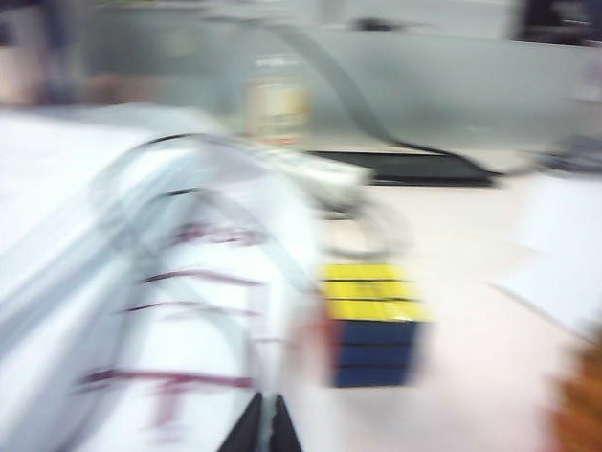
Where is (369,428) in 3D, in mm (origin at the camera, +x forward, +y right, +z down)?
(257, 41, 120)

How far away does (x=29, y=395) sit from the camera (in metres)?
0.19

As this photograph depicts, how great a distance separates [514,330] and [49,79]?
0.51 metres

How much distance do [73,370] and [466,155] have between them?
0.61 meters

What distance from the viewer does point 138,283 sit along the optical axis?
0.30 meters

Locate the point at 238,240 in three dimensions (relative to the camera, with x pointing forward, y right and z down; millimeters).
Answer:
(360, -51, 12)

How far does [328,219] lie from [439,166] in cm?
23.5

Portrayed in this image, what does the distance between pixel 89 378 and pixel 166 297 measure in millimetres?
70

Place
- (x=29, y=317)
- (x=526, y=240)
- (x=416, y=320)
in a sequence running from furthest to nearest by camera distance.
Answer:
(x=526, y=240)
(x=416, y=320)
(x=29, y=317)

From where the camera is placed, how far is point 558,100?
2.238 ft

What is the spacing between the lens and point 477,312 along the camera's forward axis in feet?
1.16

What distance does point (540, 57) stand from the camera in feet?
2.12

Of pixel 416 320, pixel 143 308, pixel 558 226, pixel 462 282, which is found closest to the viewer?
pixel 416 320

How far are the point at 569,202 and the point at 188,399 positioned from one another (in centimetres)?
53.1

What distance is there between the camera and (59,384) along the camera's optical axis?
0.700ft

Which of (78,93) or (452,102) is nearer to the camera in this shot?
(78,93)

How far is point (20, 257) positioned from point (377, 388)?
0.738ft

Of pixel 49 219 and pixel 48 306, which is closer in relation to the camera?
pixel 48 306

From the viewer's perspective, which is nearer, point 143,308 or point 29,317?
point 29,317

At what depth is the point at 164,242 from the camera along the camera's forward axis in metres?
0.34

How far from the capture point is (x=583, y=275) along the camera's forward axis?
41.2cm

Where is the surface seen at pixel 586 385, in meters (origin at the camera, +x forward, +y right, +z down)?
(0.195, 0.129, 0.072)

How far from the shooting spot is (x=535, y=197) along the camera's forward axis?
1.838 feet
